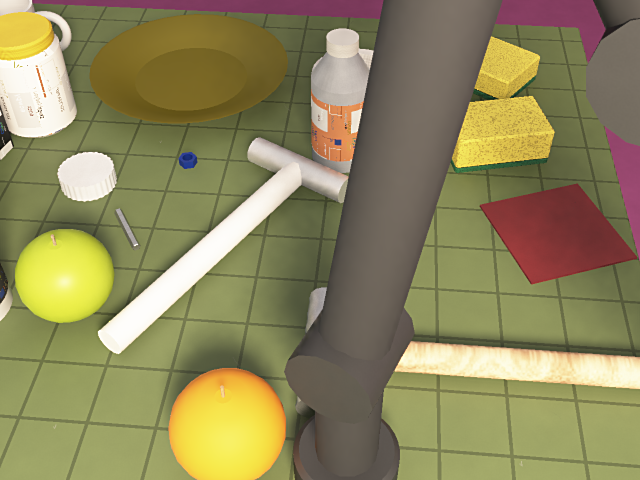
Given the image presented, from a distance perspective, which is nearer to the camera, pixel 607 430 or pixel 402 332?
pixel 402 332

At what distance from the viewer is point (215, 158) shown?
0.833m

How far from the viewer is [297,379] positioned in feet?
1.533

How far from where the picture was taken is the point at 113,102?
0.870 m

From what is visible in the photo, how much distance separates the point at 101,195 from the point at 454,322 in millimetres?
363

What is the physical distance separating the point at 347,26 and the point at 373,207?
27.82 inches

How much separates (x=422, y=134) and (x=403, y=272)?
9.1 cm

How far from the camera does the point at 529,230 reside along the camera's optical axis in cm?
75.3

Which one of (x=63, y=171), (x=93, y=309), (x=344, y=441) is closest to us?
(x=344, y=441)

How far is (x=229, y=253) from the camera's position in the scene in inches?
28.98

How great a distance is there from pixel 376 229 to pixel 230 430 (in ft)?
0.724

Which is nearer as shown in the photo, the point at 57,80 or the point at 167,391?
the point at 167,391

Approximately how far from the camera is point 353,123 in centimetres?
77.5

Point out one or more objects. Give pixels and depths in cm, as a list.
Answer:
- nut (187, 160): 83.0 cm
- bottle (337, 100): 75.4 cm

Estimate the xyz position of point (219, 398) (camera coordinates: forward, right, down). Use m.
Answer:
(0.537, -0.067, 0.105)

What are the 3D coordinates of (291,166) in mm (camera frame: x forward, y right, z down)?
(784, -28, -71)

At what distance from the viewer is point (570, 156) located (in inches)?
32.85

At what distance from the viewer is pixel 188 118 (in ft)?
2.801
